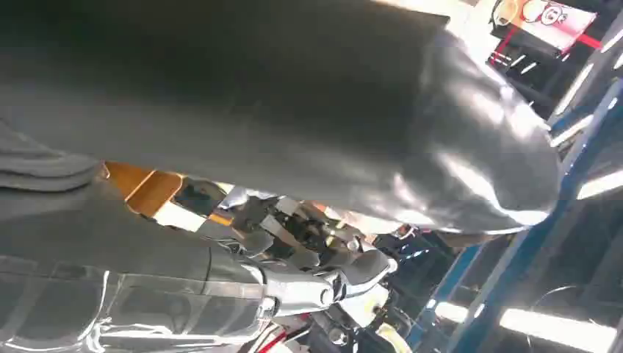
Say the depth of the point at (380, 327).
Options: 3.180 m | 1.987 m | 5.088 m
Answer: 1.987 m
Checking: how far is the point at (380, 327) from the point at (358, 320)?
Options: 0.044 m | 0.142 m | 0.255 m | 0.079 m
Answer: 0.142 m
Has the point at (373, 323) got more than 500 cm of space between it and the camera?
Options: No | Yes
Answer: No
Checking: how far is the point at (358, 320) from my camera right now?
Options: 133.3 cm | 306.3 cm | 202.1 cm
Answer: 202.1 cm
